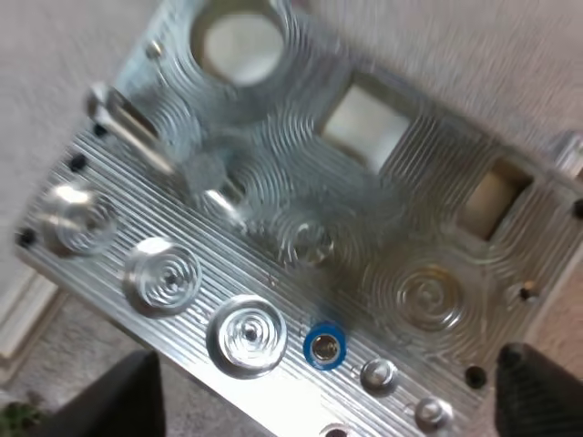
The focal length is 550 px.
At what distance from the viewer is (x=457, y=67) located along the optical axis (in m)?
0.335

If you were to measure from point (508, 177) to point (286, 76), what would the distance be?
0.121 meters

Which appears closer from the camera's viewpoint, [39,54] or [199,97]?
[199,97]

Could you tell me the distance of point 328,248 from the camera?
0.902ft

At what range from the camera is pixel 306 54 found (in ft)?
0.919

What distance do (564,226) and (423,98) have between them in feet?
0.304

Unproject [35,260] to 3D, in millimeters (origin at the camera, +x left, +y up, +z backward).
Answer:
(132, -17, -282)

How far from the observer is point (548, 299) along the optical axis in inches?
10.65

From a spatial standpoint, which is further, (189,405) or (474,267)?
(189,405)

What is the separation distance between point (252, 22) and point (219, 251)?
0.119 meters

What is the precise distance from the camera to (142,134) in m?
0.273

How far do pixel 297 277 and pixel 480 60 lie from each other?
0.580 ft

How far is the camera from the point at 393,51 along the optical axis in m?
0.337

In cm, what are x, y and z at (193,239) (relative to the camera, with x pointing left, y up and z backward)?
(5.3, -0.6, -27.9)

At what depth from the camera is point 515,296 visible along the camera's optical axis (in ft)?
0.888

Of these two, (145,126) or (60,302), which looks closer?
(145,126)

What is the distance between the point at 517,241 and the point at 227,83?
16.5 centimetres

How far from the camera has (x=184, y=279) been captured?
0.911ft

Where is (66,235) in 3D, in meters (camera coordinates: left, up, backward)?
(0.117, -0.004, -0.283)

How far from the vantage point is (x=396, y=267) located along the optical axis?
274 millimetres

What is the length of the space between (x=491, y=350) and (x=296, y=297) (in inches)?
3.83
